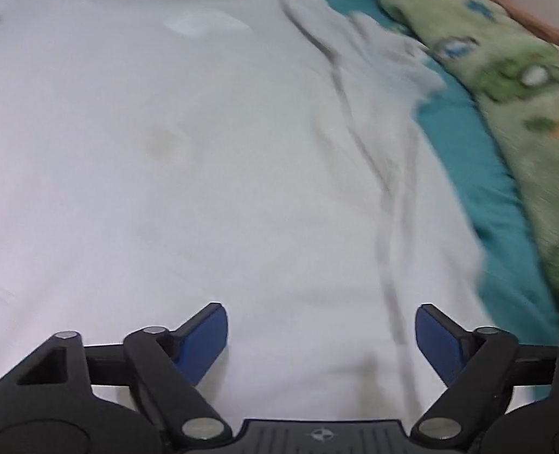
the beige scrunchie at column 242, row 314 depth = Not in the image.
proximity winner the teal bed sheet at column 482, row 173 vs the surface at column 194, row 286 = The surface at column 194, row 286.
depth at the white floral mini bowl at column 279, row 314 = White floral mini bowl not visible.
